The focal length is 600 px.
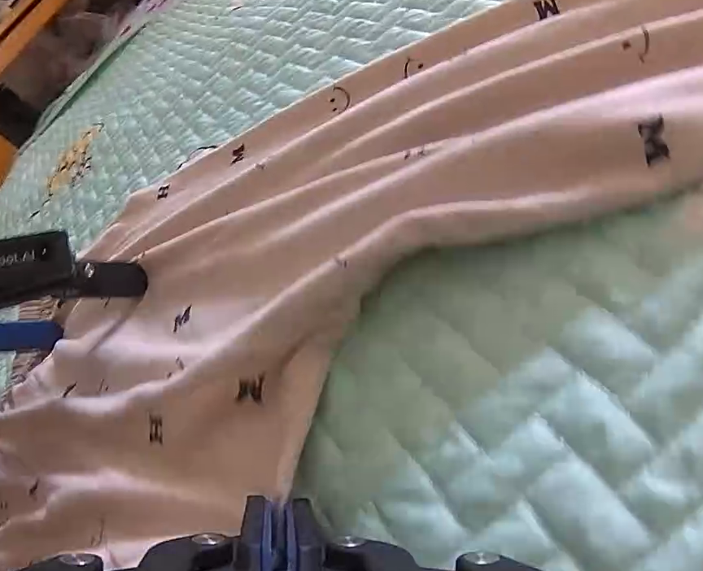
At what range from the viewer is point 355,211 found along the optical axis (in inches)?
8.64

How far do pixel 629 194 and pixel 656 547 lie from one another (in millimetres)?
98

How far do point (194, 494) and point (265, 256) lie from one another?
103mm

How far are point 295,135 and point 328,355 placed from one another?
15.1 cm

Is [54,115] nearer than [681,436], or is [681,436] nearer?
[681,436]

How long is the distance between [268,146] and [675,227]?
219mm

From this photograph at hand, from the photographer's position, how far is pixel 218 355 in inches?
7.93

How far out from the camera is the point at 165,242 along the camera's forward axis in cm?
29.5

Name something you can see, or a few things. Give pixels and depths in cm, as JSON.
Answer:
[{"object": "trousers", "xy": [443, 163], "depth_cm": 20.1}]

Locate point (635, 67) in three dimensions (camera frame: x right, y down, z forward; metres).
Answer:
(0.098, -0.077, 0.183)

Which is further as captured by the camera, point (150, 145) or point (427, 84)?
point (150, 145)

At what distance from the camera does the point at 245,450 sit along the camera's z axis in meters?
0.18

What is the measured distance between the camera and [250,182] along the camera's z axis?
0.29m

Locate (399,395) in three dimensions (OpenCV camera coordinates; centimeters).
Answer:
(1.4, 3.1, 16.9)

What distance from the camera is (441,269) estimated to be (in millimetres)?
189

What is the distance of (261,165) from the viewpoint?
28.7cm

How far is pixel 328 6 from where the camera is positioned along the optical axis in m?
0.41
